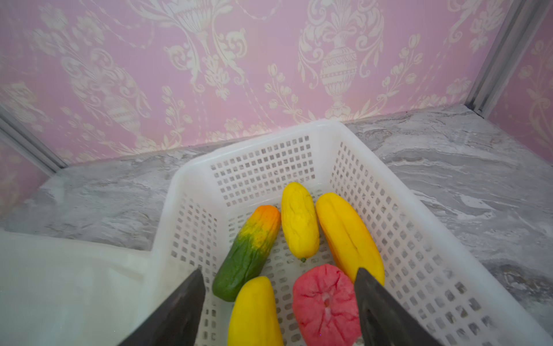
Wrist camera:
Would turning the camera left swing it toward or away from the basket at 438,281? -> Away from
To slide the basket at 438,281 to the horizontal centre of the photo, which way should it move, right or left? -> Left
